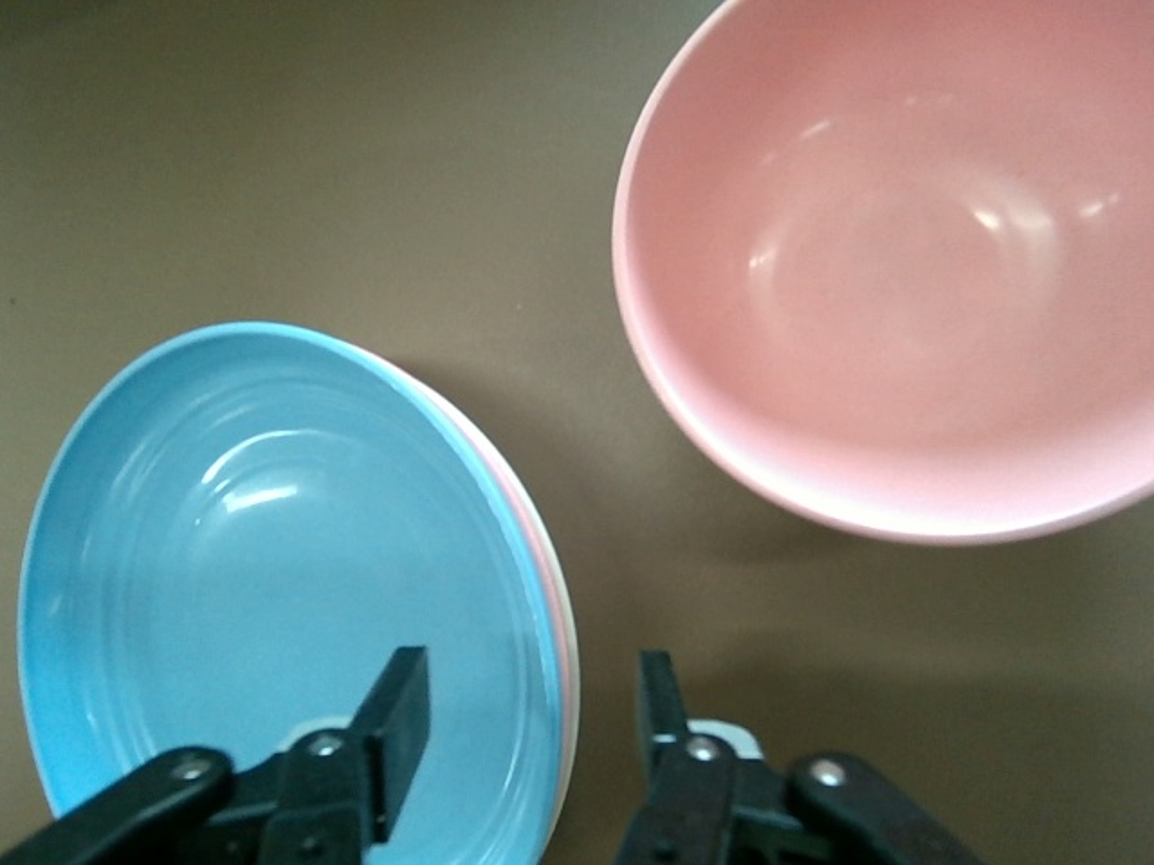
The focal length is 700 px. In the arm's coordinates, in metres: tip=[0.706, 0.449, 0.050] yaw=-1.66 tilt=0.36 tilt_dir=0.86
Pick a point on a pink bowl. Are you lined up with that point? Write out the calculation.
Pink bowl: pixel (884, 215)
Where the gripper would land: (564, 667)
Gap right in the picture ≈ 0.086 m
Gap up in the picture ≈ 0.122 m
Picture right, in the arm's axes = (cos(yaw), sin(yaw)) = (cos(-1.66), sin(-1.66)) = (-0.089, -0.996)
Picture up, in the arm's axes = (-sin(yaw), cos(yaw)) = (0.996, -0.089)
Move = gap right × picture right + gap up × picture up = 0.086 × (-0.089, -0.996) + 0.122 × (0.996, -0.089) = (0.114, -0.097) m
Goal = tip + move = (0.706, 0.449) + (0.114, -0.097) = (0.820, 0.352) m
Length of the move = √(0.114² + (-0.097)²) = 0.150 m
Lined up (within 0.02 m)? 0.150 ≥ 0.02, so no
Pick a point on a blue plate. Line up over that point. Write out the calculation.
Blue plate: pixel (265, 514)
Where the gripper would land: (564, 667)
Gap right in the picture ≈ -0.110 m
Gap up in the picture ≈ 0.040 m
Picture right, in the arm's axes = (cos(yaw), sin(yaw)) = (cos(-1.66), sin(-1.66)) = (-0.089, -0.996)
Picture up, in the arm's axes = (-sin(yaw), cos(yaw)) = (0.996, -0.089)
Move = gap right × picture right + gap up × picture up = -0.110 × (-0.089, -0.996) + 0.040 × (0.996, -0.089) = (0.050, 0.106) m
Goal = tip + move = (0.706, 0.449) + (0.050, 0.106) = (0.756, 0.555) m
Length of the move = √(0.050² + 0.106²) = 0.117 m
Lined up before the move (within 0.02 m)? 0.117 ≥ 0.02, so no
